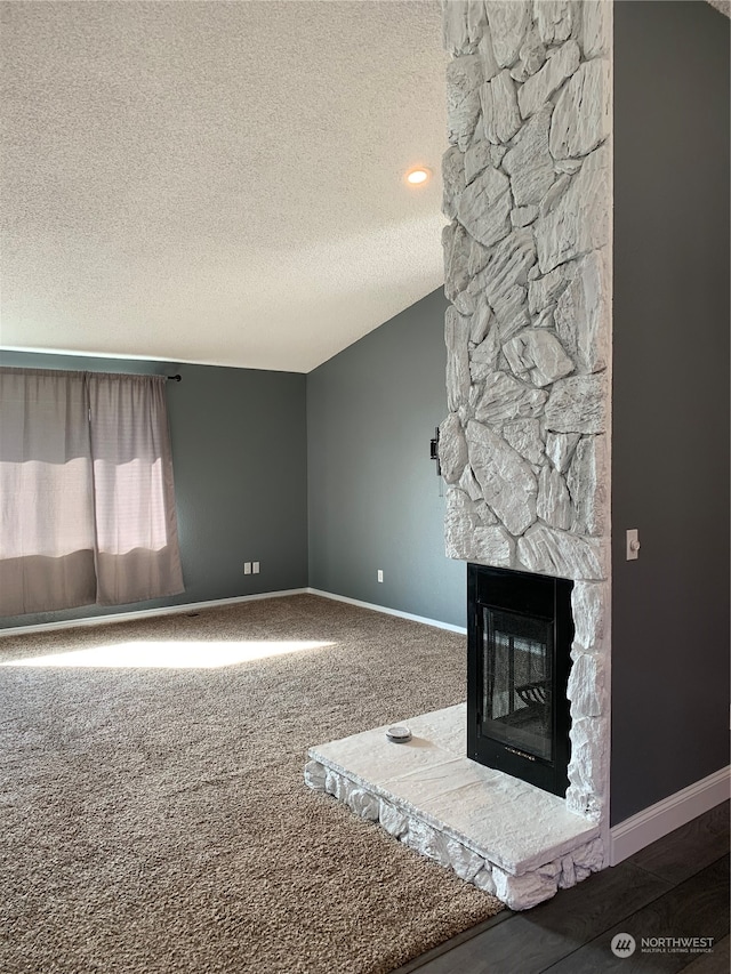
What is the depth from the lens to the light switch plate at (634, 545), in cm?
240.6
